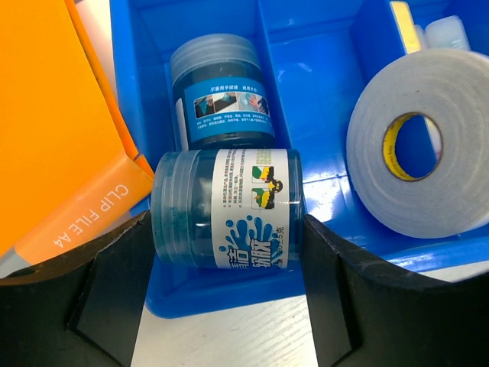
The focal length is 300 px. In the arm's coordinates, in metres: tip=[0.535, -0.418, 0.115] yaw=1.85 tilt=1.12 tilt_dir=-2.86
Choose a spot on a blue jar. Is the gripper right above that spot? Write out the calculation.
Blue jar: at (225, 202)
Where the gripper would land: (228, 220)
Gap right in the image ≈ 0.000 m
Gap up in the image ≈ 0.004 m
Image right, in the arm's axes = (cos(yaw), sin(yaw)) = (cos(1.85), sin(1.85)) = (-0.276, 0.961)
Image up, in the arm's axes = (-sin(yaw), cos(yaw)) = (-0.961, -0.276)
Move = gap right × image right + gap up × image up = 0.000 × (-0.276, 0.961) + 0.004 × (-0.961, -0.276) = (-0.004, -0.001) m
Target = tip + move = (0.535, -0.418) + (-0.004, -0.001) = (0.531, -0.419) m
Distance to move = √((-0.004)² + (-0.001)²) = 0.004 m
Lined up (within 0.02 m)? 0.004 < 0.02, so yes
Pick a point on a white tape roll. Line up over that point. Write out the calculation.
White tape roll: at (458, 99)
Where the gripper would land: (228, 220)
Gap right in the image ≈ 0.118 m
Gap up in the image ≈ 0.060 m
Image right, in the arm's axes = (cos(yaw), sin(yaw)) = (cos(1.85), sin(1.85)) = (-0.276, 0.961)
Image up, in the arm's axes = (-sin(yaw), cos(yaw)) = (-0.961, -0.276)
Move = gap right × image right + gap up × image up = 0.118 × (-0.276, 0.961) + 0.060 × (-0.961, -0.276) = (-0.090, 0.097) m
Target = tip + move = (0.535, -0.418) + (-0.090, 0.097) = (0.445, -0.321) m
Distance to move = √((-0.090)² + 0.097²) = 0.132 m
Lined up already (within 0.02 m)? 0.132 ≥ 0.02, so no
